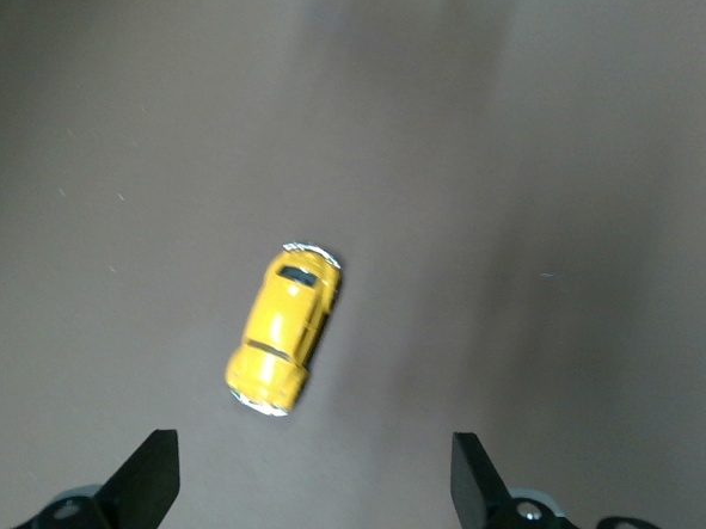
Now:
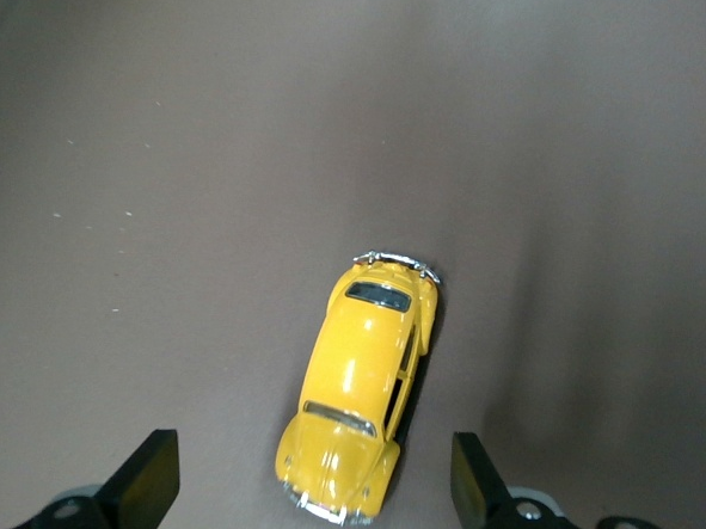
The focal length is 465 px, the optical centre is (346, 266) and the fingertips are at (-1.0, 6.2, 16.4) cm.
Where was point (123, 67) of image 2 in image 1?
[115, 72]
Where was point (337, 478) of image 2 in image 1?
[265, 386]
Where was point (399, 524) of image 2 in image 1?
[304, 416]
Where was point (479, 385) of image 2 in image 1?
[361, 335]
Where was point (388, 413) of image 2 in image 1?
[300, 349]
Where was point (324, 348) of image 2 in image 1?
[259, 307]
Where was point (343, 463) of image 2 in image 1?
[269, 378]
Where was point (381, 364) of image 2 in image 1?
[296, 320]
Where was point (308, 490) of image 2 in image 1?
[247, 390]
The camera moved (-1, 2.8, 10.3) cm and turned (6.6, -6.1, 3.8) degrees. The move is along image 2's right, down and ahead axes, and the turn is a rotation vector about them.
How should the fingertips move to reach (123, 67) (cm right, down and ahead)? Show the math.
In image 1: (115, 72)
Lens distortion: small
With the camera's turn undone = (115, 72) rotated by (-6.6, 6.1, -3.8) degrees = (172, 152)
Disparity in y = 152 - 67 = 85 px
Pixels from centre = 152 - 266 = -114 px
Depth = (focal length × move down - pixels from centre × move ahead) / disparity = (465 × 2.8 - (-114) × 10.3) / 85 = (1302 - (-1174.2)) / 85 = 2476.2 / 85 = 29.1 cm
Right of the camera ≈ -14.1 cm
Down from the camera ≈ -12.6 cm
Offset = (right, down, depth) - fingertips = (-14.1, -12.6, 29.1) - (-1.0, 6.2, 16.4) = (-13.1, -18.8, 12.7) cm
Between the fingers? no
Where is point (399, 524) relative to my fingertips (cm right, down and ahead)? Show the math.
In image 1: (304, 416)
Lens distortion: small
With the camera's turn undone = (304, 416) rotated by (-6.6, 6.1, -3.8) degrees = (365, 478)
Disparity in y = 478 - 524 = -46 px
Pixels from centre = 478 - 266 = 212 px
Depth = (focal length × move down - pixels from centre × move ahead) / disparity = (465 × 2.8 - 212 × 10.3) / (-46) = (1302 - 2183.6) / (-46) = -881.6 / (-46) = 19.2 cm
Right of the camera = (x - centre x) × depth / focal length = (399 - 346) × 19.2 / 465 = 2.2 cm
Down from the camera = (y - centre y) × depth / focal length = (524 - 266) × 19.2 / 465 = 10.7 cm
Offset = (right, down, depth) - fingertips = (2.2, 10.7, 19.2) - (-1.0, 6.2, 16.4) = (3.2, 4.5, 2.8) cm
Between the fingers? no
